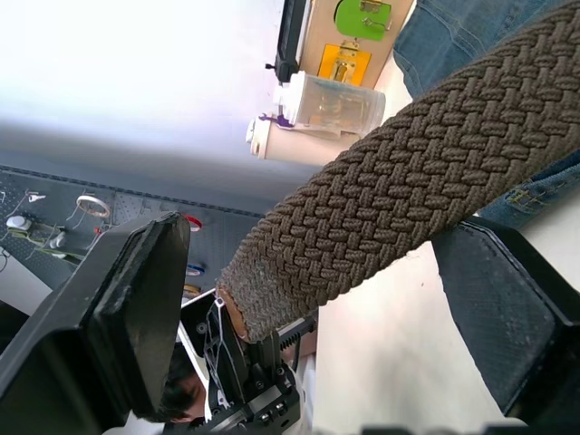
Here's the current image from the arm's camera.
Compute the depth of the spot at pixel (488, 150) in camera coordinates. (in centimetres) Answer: 7.5
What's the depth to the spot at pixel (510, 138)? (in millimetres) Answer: 74
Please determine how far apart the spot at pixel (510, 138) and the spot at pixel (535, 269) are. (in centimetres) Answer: 2.8
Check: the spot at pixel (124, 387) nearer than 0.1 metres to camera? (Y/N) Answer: Y
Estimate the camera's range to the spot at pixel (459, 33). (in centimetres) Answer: 33.8
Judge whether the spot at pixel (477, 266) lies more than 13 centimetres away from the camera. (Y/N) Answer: N
